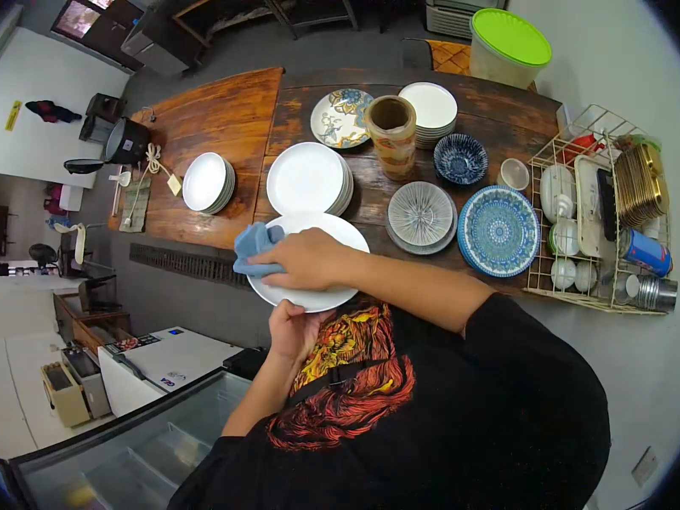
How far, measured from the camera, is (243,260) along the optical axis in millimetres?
412

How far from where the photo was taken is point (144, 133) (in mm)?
997

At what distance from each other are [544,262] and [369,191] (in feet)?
2.027

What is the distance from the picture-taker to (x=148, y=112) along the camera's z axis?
1.065 metres

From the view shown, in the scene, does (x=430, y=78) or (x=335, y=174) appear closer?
(x=335, y=174)

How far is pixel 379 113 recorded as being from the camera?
0.449 meters

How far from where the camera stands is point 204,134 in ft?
3.076

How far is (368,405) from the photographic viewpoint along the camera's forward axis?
0.726 feet

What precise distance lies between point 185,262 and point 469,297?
6.706ft

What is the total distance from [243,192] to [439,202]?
0.658 meters

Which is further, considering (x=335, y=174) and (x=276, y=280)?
(x=335, y=174)

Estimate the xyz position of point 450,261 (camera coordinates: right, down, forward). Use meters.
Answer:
(0.322, 0.019, 0.715)

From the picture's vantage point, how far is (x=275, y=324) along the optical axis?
0.366 m

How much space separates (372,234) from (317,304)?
0.429 meters

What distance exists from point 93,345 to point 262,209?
2.083 m

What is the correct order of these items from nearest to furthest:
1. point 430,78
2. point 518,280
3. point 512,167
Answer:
point 512,167, point 518,280, point 430,78

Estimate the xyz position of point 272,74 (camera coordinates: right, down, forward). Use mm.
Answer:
(-270, -738, 858)

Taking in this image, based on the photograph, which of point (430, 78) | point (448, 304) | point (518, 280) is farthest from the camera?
point (430, 78)

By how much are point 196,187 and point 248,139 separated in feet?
0.872

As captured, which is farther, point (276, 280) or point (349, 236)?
point (349, 236)

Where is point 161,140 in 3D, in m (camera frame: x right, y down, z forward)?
(-0.903, -0.585, 1.012)

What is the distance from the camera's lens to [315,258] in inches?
14.42

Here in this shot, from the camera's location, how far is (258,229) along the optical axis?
436 mm
